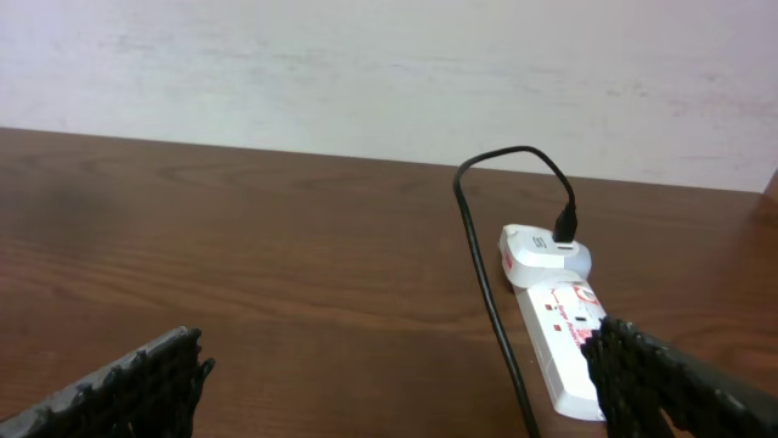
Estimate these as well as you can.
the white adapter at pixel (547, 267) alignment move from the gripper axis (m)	right 0.135, then down 0.104
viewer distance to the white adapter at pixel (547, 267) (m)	0.330
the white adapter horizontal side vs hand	right
